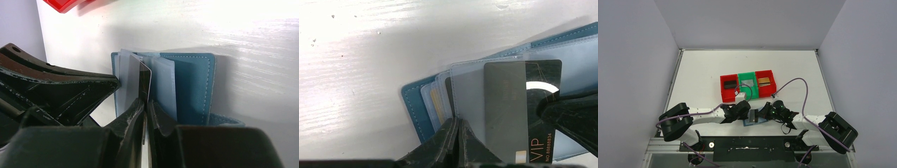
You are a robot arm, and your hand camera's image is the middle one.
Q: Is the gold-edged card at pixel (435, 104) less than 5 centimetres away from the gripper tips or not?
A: Yes.
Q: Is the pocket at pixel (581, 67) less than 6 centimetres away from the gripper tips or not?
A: No.
